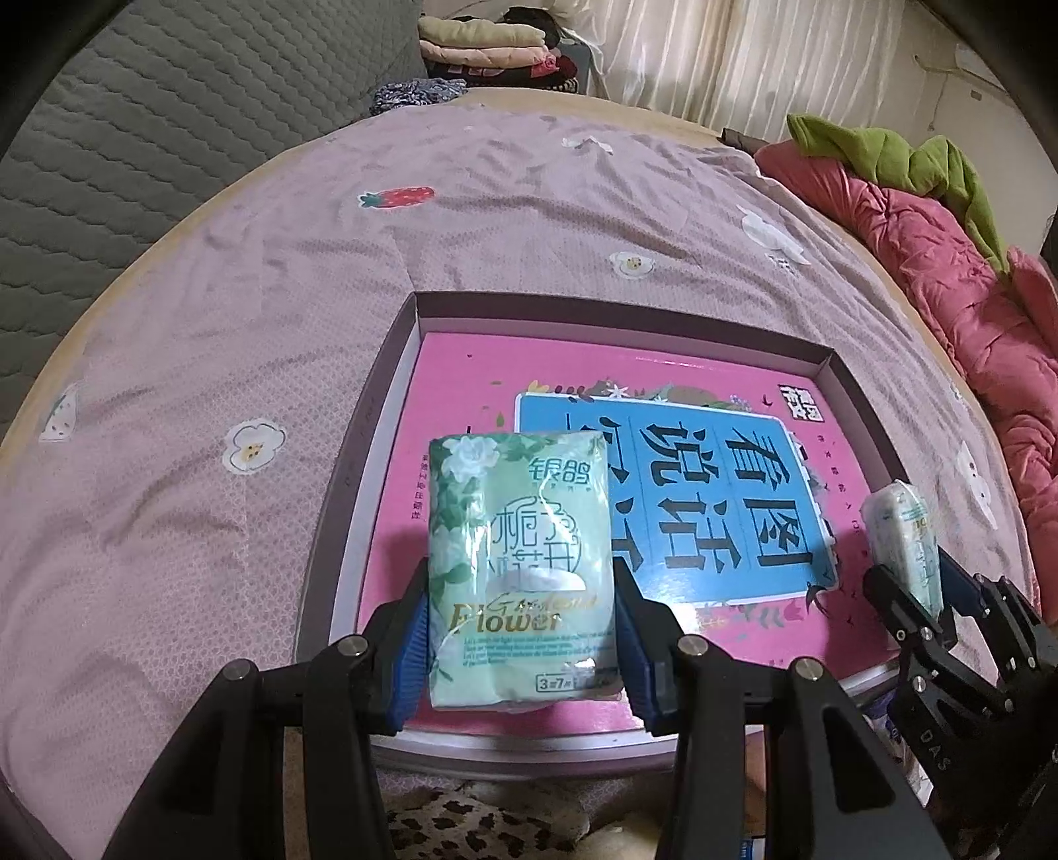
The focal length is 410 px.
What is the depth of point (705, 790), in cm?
4.0
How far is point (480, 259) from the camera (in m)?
0.280
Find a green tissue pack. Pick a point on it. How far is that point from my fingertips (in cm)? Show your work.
Where the fingertips would meet: pixel (523, 568), depth ≈ 13.1 cm
Green tissue pack: pixel (520, 506), depth ≈ 10.4 cm
Forward = object depth - fingertip depth = 10.4 - 13.1 = -2.7 cm
Right of the fingertips ≈ -0.1 cm
Down from the fingertips ≈ -2.3 cm
Straight-line distance = sqrt(forward^2 + right^2 + down^2) = sqrt((-2.7)^2 + (-0.1)^2 + (-2.3)^2) = 3.5 cm
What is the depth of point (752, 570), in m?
0.161
